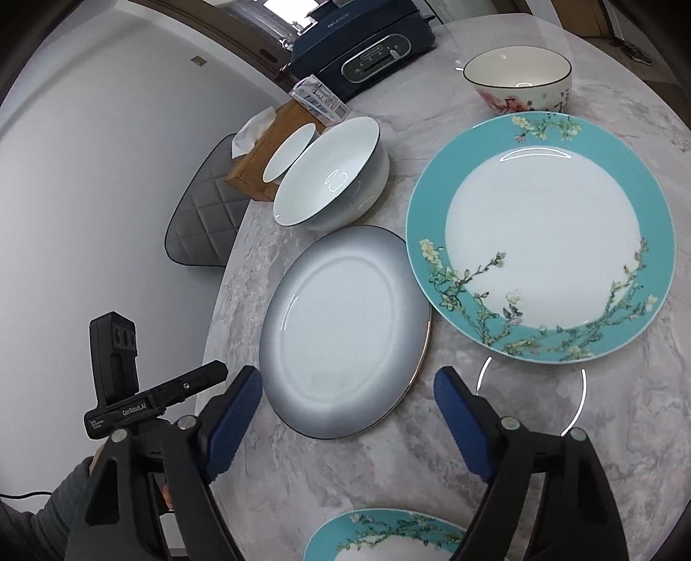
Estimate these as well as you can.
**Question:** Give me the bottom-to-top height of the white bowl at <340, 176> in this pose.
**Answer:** Around 61 millimeters.

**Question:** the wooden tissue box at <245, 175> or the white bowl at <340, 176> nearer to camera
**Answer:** The white bowl.

